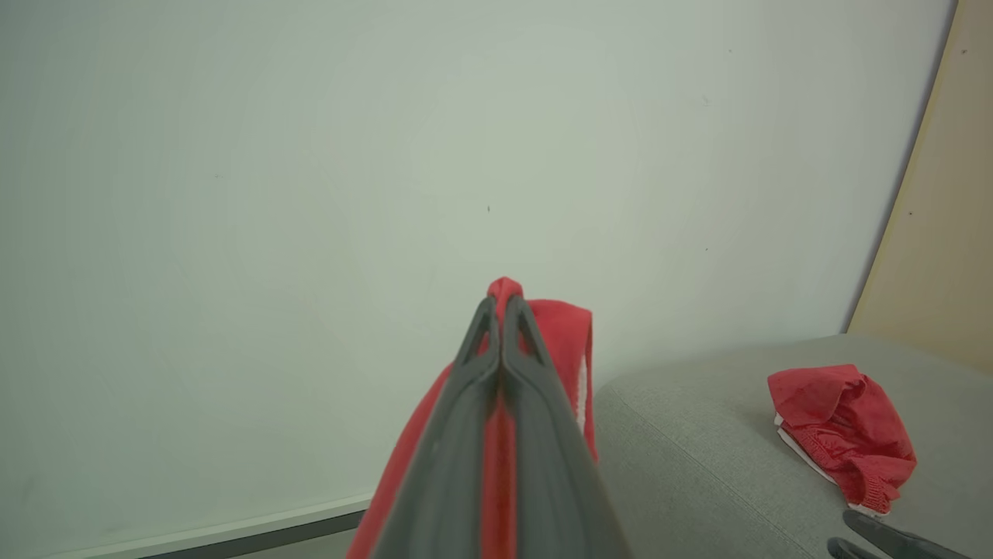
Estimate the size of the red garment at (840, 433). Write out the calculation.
Real size ≈ 11.9 cm
Opposite edges: (812, 458), (885, 394)
Size in pixels = √((885 − 812)² + (458 − 394)²) = 97 px
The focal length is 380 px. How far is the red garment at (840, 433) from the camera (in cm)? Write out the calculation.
Depth = focal length × real size ÷ size in pixels = 380 × 11.9 ÷ 97 = 46.6 cm
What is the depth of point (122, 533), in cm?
52.8
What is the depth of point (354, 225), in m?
0.54
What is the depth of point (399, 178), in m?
0.55
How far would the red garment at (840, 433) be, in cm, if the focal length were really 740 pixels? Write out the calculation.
Depth = focal length × real size ÷ size in pixels = 740 × 11.9 ÷ 97 = 90.8 cm
